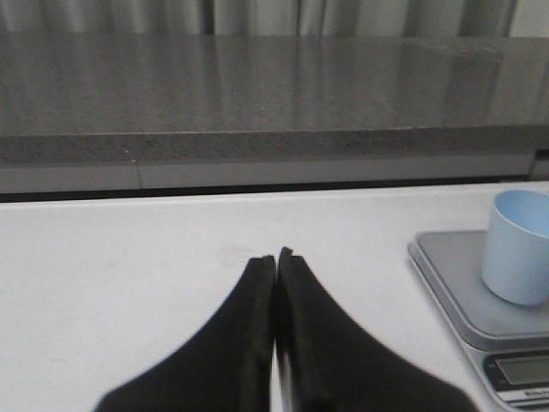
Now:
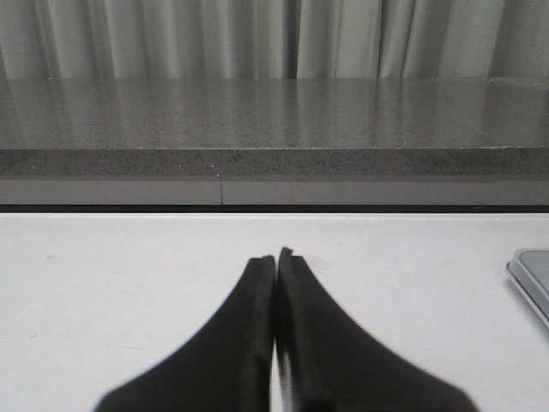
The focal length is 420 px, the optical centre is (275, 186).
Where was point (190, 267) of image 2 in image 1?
[109, 264]
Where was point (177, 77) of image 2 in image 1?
[80, 30]
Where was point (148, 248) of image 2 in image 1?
[62, 244]
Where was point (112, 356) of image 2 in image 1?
[32, 373]
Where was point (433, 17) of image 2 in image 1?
out of view
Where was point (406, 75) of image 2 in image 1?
[325, 34]
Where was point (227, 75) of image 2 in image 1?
[138, 29]
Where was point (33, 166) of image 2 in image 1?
out of view
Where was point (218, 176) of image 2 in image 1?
[133, 161]
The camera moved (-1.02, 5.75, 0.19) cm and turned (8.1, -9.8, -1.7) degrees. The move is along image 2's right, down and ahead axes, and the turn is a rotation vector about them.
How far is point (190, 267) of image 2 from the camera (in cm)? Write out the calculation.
Match in image 1: (109, 264)
Lens distortion: small
With the camera's turn undone = (109, 264) rotated by (-8.1, 9.8, 1.7) degrees = (180, 318)
Parallax in y = 318 - 267 = 51 px
Pixels from centre = 318 - 186 = 132 px
Depth = (focal length × move down - pixels from centre × move ahead) / parallax = (420 × 5.75 - 132 × 0.19) / 51 = (2415 - 25.08) / 51 = 2389.92 / 51 = 46.9 cm
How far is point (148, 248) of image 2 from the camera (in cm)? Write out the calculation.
Match in image 1: (62, 244)
Lens distortion: small
With the camera's turn undone = (62, 244) rotated by (-8.1, 9.8, 1.7) degrees = (139, 295)
Parallax in y = 295 - 248 = 47 px
Pixels from centre = 295 - 186 = 109 px
Depth = (focal length × move down - pixels from centre × move ahead) / parallax = (420 × 5.75 - 109 × 0.19) / 47 = (2415 - 20.71) / 47 = 2394.29 / 47 = 50.9 cm
